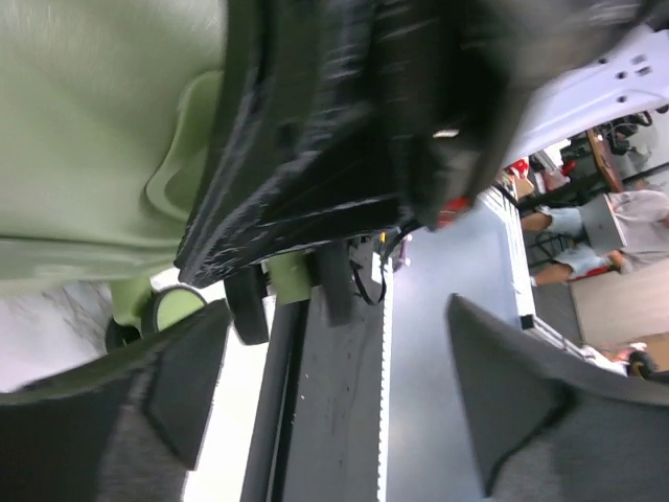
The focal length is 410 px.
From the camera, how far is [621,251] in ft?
9.23

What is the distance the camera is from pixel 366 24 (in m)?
0.06

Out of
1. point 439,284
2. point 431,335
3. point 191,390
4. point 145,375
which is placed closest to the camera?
point 145,375

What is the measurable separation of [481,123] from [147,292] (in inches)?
9.84

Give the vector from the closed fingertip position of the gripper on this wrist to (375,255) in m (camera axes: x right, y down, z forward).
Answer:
(0.047, -0.015, 0.379)

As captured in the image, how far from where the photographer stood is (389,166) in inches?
4.77

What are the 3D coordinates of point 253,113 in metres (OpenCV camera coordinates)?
(-0.020, -0.033, 0.096)

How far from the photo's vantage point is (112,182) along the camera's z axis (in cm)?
14.4

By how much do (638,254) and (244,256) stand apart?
334.5cm

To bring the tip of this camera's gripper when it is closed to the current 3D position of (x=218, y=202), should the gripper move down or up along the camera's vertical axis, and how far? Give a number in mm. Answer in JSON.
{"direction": "up", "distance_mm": 33}

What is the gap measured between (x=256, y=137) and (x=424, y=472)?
1.557 ft

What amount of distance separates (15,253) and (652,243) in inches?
133.91

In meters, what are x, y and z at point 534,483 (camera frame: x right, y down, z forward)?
(0.040, 0.047, 0.083)

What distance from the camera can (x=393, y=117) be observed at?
8.1cm

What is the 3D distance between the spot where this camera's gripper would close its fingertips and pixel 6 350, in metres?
0.22

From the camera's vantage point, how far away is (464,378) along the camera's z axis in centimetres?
12.8

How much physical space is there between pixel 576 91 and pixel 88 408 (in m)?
0.39

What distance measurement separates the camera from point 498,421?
3.99 inches

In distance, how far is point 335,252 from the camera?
0.17 meters

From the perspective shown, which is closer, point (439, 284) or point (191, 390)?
point (191, 390)

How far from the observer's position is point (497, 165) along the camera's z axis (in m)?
0.10

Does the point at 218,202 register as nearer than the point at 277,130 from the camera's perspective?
No

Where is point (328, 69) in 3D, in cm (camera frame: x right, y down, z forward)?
(-0.2, -2.9, 6.4)

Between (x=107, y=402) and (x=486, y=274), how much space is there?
29.91 inches

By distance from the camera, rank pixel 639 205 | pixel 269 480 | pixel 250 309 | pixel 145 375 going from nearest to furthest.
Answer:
pixel 145 375 < pixel 250 309 < pixel 269 480 < pixel 639 205

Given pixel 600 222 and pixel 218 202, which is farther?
pixel 600 222

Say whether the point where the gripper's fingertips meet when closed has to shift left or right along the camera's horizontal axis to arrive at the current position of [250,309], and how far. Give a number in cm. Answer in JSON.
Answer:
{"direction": "left", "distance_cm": 3.5}
